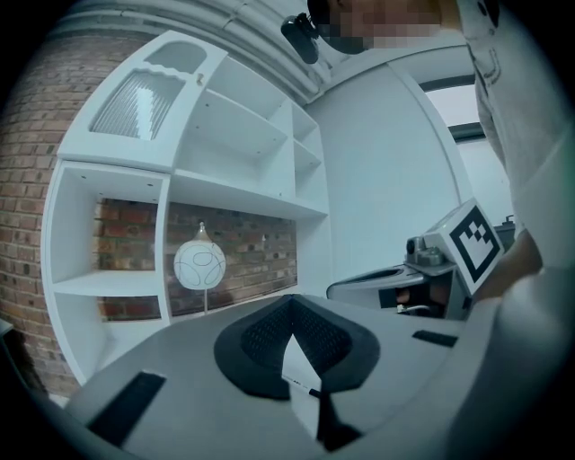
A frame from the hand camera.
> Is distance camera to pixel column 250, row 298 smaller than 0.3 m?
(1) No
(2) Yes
1
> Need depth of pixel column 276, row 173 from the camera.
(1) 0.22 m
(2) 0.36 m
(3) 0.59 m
3
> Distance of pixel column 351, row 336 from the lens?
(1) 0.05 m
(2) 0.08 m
1
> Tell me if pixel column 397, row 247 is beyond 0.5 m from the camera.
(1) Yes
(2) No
1
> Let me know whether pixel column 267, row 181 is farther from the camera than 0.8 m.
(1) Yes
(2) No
2
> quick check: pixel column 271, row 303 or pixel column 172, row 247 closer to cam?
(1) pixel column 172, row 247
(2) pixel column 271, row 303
2
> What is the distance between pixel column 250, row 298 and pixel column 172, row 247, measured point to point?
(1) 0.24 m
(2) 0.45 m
2
